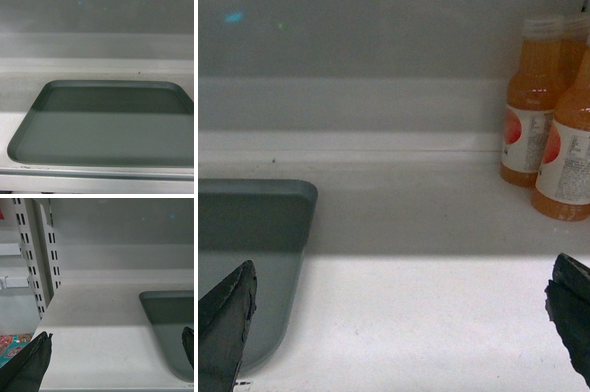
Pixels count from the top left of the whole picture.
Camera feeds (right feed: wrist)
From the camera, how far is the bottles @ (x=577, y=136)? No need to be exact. Approximately 35 cm.
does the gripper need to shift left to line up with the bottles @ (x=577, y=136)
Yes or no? No
